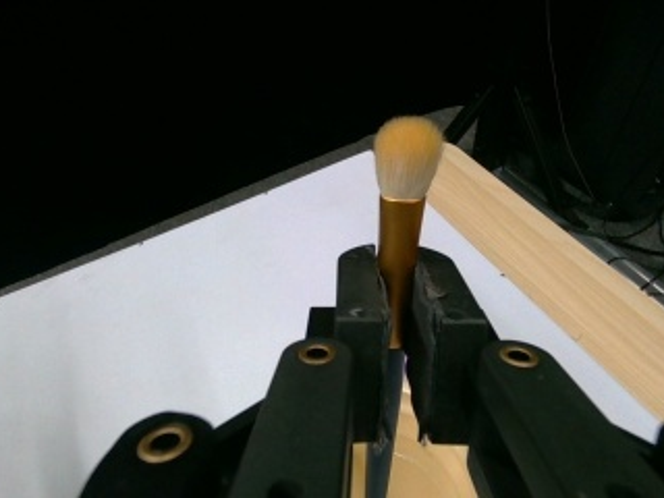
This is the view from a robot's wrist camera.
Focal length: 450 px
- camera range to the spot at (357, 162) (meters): 0.469
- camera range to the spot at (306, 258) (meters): 0.390
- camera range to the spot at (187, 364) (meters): 0.333
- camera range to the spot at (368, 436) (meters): 0.079
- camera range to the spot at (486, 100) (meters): 1.273
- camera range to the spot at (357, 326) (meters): 0.076
